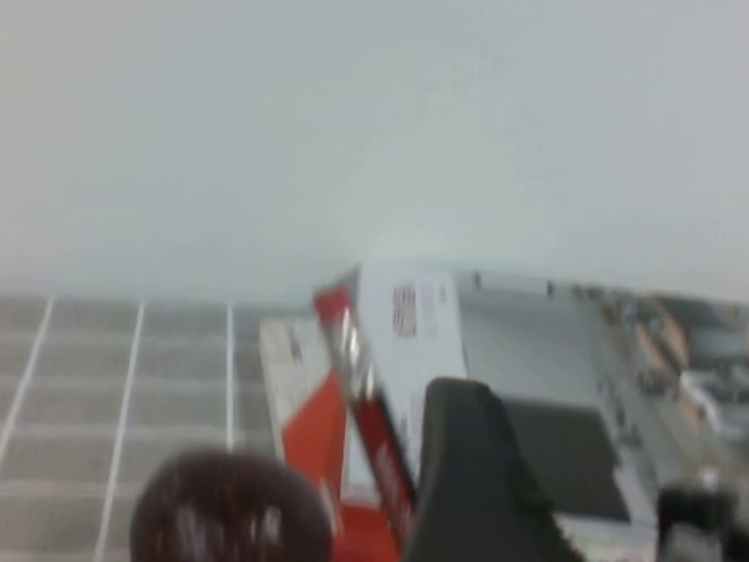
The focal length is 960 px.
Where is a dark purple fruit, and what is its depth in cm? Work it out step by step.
Pixel: (229, 527)
Opposite edges: (131, 533), (329, 533)
Size in pixels = 329 - 131 = 198 px
Physical size ≈ 6.3 cm
Depth = focal length × physical size / size in pixels = 960 × 6.3 / 198 = 30.5 cm
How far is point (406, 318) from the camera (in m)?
0.488
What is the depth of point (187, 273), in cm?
54.7
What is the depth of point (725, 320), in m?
0.516
